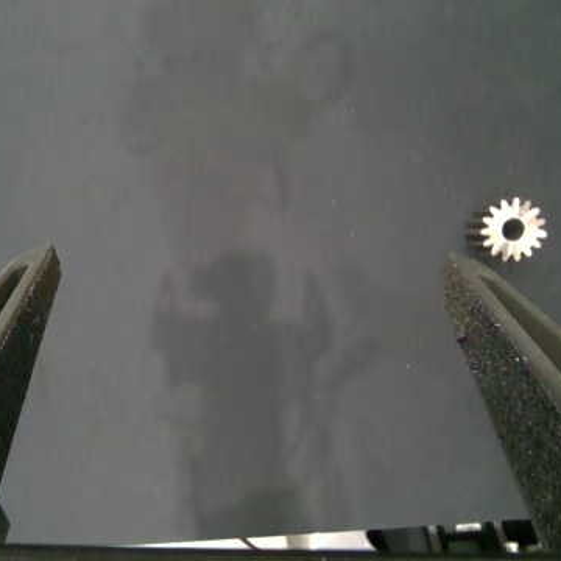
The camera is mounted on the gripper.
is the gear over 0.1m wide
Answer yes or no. no
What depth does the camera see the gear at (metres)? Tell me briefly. The range from the camera to the gear is 0.346m.
